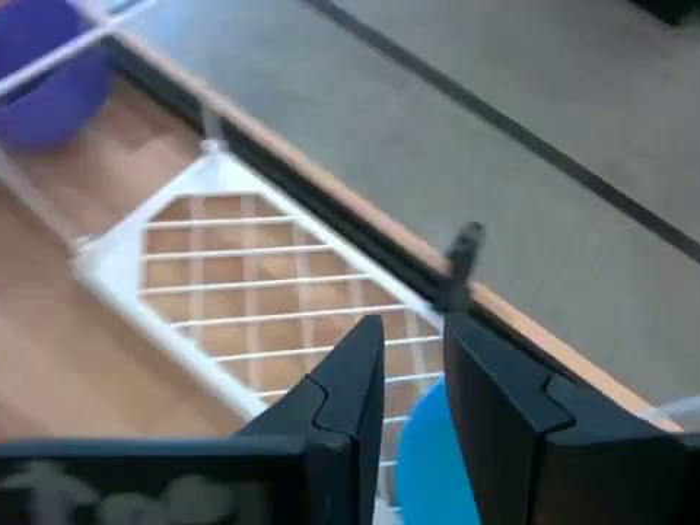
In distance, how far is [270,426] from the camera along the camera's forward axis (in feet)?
0.20

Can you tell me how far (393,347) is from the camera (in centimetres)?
31.8

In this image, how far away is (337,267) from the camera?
340mm

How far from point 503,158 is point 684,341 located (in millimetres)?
765

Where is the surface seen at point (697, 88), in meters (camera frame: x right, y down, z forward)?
(1.393, -0.698, 1.799)

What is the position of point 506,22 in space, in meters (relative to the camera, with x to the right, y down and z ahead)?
(0.624, -0.953, 1.839)

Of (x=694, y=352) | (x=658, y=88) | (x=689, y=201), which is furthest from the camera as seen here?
(x=658, y=88)

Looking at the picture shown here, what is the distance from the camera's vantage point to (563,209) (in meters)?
1.46

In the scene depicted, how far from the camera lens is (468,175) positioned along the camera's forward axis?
1.48 meters

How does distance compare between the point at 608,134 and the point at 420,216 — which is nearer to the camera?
the point at 420,216

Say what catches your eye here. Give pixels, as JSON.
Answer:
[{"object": "blue bowl", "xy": [432, 452]}]

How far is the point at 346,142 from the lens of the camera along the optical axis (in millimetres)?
1482

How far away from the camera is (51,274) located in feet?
1.07

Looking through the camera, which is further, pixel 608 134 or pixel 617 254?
pixel 608 134

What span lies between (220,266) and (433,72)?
154.8 cm

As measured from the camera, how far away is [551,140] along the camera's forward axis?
5.208 ft

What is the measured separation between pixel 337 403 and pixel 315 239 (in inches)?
11.14

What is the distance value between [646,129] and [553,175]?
492 mm
